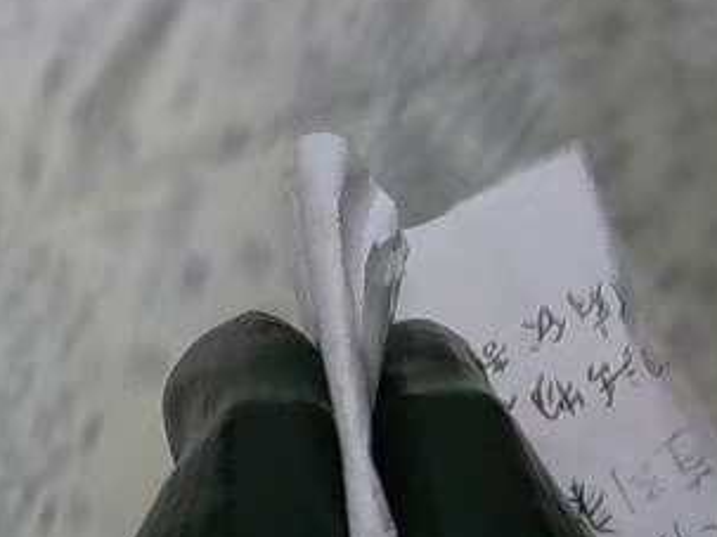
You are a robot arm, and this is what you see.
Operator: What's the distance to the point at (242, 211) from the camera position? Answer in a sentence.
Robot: By my estimate, the point at (242, 211) is 19.6 cm from the camera.
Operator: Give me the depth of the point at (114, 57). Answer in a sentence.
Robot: Measured from the camera, the point at (114, 57) is 22.6 cm away.
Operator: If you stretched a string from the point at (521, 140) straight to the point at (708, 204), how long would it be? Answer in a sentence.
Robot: Going straight from the point at (521, 140) to the point at (708, 204) covers 4.4 cm.
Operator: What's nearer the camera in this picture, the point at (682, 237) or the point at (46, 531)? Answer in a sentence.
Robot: Between the point at (682, 237) and the point at (46, 531), the one more in the foreground is the point at (46, 531).
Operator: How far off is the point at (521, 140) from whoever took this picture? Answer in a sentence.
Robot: In camera coordinates, the point at (521, 140) has a depth of 23.1 cm.
